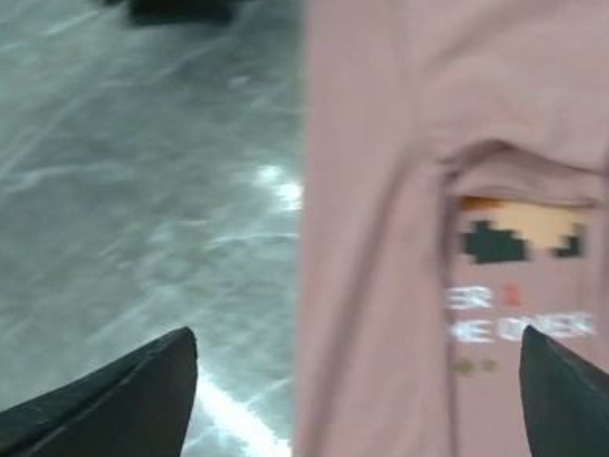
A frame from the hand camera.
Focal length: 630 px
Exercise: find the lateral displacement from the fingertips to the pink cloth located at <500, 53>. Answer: 0.085 m right.
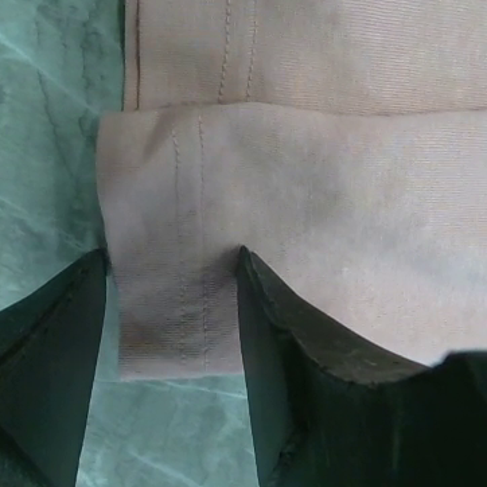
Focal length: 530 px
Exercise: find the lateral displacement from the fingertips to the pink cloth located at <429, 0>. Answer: 0.062 m right.
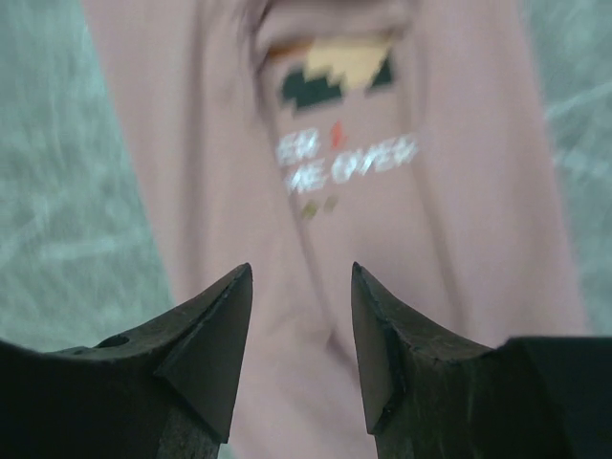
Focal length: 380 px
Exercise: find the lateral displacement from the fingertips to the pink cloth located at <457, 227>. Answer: 0.099 m right.
